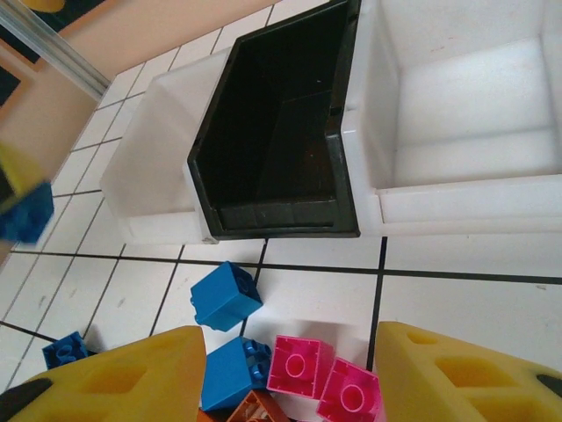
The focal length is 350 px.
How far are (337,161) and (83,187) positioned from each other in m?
0.47

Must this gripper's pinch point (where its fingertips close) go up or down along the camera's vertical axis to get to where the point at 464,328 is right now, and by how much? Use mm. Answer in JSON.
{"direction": "down", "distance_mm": 28}

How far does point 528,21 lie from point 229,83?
23.1 centimetres

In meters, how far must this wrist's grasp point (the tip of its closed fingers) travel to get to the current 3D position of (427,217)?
0.14

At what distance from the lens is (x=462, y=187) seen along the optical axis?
18.6cm

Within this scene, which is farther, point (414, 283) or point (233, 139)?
point (233, 139)

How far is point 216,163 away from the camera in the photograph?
0.881 ft

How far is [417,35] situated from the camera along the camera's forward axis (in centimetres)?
27.4

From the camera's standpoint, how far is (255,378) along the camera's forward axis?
0.686 feet

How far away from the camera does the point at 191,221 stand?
285 mm

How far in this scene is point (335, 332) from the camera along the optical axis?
0.23 metres

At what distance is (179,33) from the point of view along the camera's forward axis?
60.0 centimetres

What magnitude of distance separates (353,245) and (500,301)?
95 millimetres

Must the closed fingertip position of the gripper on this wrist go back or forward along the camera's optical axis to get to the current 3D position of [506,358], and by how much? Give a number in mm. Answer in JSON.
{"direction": "back", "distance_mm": 25}

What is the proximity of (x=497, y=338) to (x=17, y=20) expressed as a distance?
85.2cm

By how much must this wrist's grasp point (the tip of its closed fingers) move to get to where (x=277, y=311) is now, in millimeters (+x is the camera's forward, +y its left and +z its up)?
(162, 5, -37)

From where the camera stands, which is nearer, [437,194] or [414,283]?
[437,194]

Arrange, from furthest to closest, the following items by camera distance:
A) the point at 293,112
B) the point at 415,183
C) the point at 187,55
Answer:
the point at 187,55 > the point at 293,112 > the point at 415,183

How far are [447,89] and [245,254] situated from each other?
0.21m

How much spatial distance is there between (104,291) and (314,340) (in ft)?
0.91

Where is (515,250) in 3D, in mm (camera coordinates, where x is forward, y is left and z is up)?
(195, -133, -20)

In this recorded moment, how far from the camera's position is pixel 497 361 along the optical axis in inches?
2.62

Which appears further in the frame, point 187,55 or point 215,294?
point 187,55

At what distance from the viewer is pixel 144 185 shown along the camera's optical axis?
0.34 meters

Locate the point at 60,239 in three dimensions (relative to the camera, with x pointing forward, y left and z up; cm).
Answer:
(49.1, 31.5, -3.5)

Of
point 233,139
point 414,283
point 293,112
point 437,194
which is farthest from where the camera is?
point 293,112

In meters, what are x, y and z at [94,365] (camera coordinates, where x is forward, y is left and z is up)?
(0.069, 0.037, -0.030)
